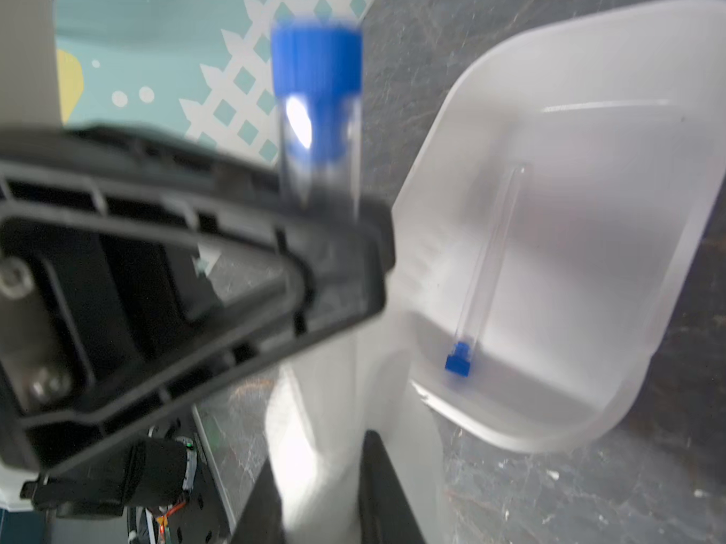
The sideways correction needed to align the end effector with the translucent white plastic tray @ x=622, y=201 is 19.5 centimeters to the right.
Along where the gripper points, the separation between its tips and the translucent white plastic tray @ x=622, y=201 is 16.4 centimeters.
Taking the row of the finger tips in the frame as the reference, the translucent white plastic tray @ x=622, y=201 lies above it.
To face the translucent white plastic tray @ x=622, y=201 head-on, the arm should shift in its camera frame up.
